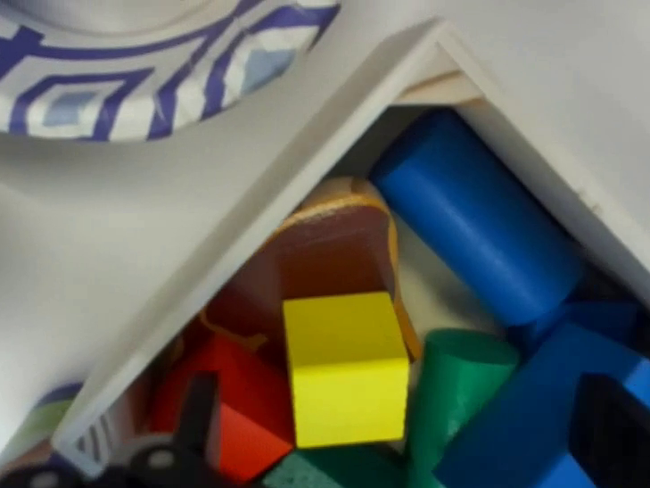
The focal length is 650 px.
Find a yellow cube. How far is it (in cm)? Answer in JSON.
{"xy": [342, 327], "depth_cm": 17.6}
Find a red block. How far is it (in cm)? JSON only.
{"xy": [251, 442], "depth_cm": 17.9}
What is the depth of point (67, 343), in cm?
22.1
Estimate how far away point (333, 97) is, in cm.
19.1
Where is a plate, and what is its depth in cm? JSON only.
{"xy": [21, 76], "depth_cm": 16.4}
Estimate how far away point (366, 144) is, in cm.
19.8
